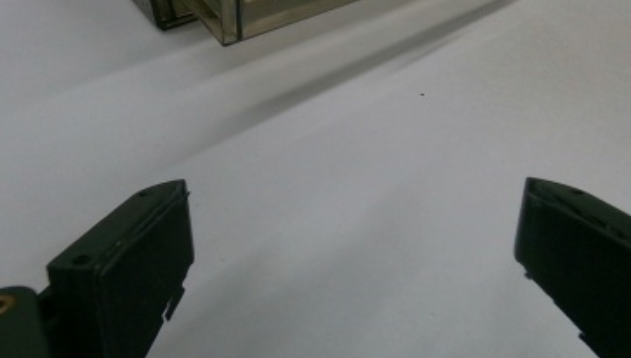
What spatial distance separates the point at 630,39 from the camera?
9.54 inches

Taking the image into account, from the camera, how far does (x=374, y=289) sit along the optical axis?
130mm

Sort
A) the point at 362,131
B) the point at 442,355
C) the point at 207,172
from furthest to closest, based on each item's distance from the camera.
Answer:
1. the point at 362,131
2. the point at 207,172
3. the point at 442,355

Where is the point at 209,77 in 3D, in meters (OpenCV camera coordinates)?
(-0.051, -0.049, 0.182)

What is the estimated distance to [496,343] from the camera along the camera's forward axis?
12.4 cm

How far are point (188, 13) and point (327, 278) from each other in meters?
0.160

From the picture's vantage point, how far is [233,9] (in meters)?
0.148

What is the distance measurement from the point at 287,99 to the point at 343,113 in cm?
2.7

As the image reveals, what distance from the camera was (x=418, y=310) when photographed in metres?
0.127

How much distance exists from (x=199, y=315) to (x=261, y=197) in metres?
0.048

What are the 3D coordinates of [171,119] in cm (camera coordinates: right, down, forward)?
(-6.3, -2.6, 16.4)

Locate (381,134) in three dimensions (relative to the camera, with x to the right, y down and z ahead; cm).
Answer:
(3.0, -2.0, 17.1)

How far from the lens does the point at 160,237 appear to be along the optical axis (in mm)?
76

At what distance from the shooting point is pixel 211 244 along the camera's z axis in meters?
0.133

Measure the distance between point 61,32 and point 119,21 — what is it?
0.028m

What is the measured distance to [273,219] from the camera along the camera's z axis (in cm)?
14.1

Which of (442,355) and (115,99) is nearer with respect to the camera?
(442,355)

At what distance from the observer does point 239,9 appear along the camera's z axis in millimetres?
148

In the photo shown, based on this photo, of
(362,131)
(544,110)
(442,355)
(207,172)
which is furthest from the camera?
(544,110)

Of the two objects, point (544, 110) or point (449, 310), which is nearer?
point (449, 310)

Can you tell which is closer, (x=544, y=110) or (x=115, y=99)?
(x=115, y=99)

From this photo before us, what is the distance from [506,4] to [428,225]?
0.630 ft

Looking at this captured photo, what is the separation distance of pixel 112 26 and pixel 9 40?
0.047 m
